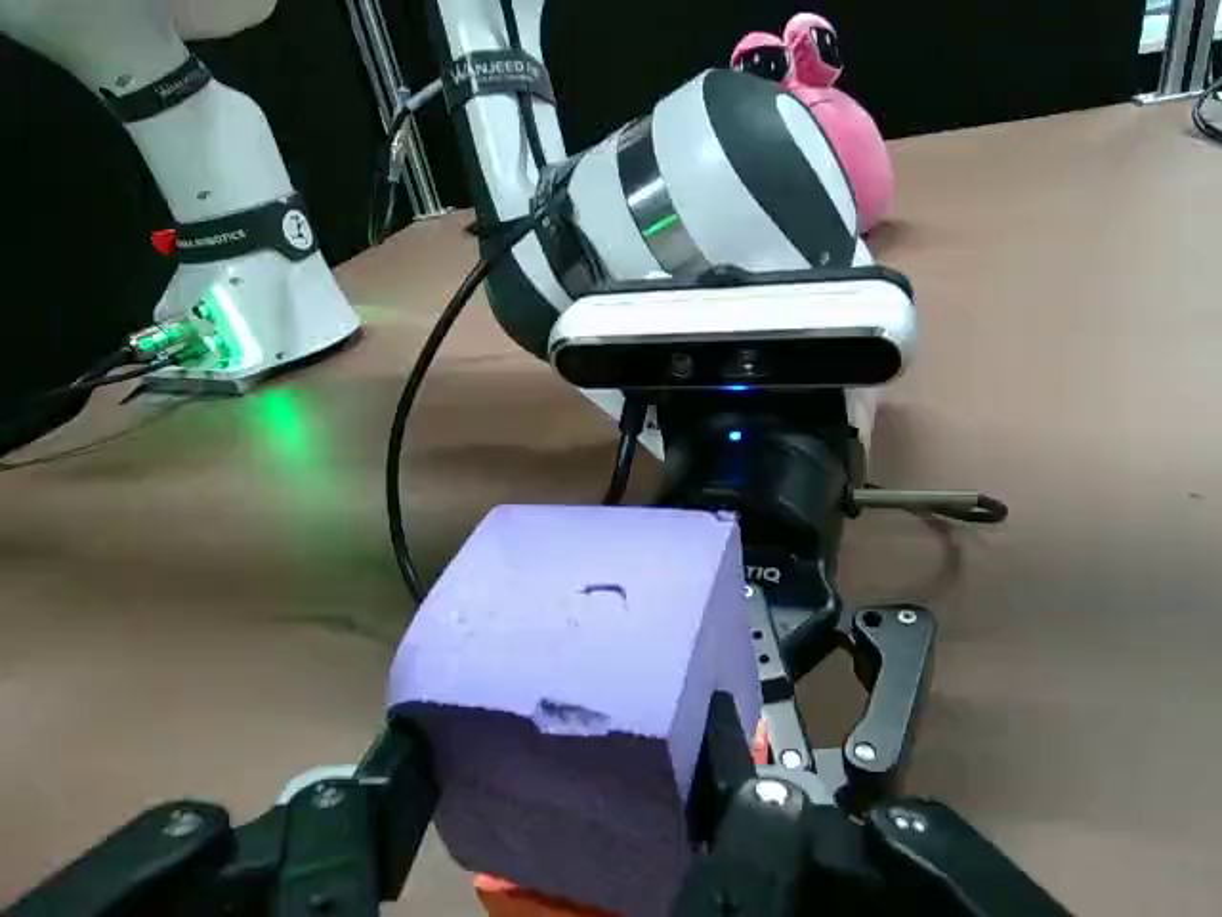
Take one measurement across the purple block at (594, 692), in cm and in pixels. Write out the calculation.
Real size ~ 5.7 cm
Edges: (404, 640), (704, 723)
Apparent size = sqrt((704 - 404)**2 + (723 - 640)**2) = 311 px
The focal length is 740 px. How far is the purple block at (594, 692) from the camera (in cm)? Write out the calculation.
Distance from the camera = focal length * real size / apparent size = 740 * 5.7 / 311 = 13.6 cm
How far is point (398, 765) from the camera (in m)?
0.119
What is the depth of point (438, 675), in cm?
13.0
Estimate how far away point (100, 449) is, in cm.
64.5
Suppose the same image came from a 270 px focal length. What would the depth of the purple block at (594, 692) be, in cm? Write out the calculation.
Distance from the camera = focal length * real size / apparent size = 270 * 5.7 / 311 = 4.9 cm
